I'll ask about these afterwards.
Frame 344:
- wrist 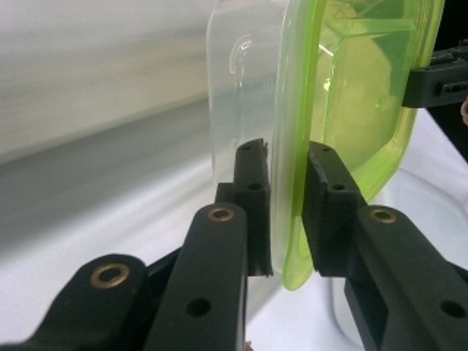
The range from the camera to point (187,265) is 6.0 cm.
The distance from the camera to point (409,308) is 5.0 cm.
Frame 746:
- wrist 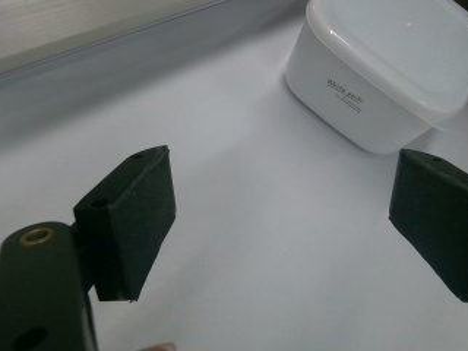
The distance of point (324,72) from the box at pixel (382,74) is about 4.0 cm.
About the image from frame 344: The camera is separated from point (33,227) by 16.3 cm.
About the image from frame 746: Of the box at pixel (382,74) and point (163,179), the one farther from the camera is the box at pixel (382,74).
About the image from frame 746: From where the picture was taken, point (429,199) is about 8.4 cm away.
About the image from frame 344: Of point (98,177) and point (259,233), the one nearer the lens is point (259,233).
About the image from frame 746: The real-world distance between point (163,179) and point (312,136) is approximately 14.8 cm.
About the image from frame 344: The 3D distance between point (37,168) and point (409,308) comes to 18.3 cm.
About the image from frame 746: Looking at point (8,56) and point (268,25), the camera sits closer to point (8,56).
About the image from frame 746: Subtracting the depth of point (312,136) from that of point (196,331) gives -6.7 cm.
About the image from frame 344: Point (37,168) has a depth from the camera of 17.5 cm.
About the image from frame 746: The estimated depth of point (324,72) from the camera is 19.9 cm.
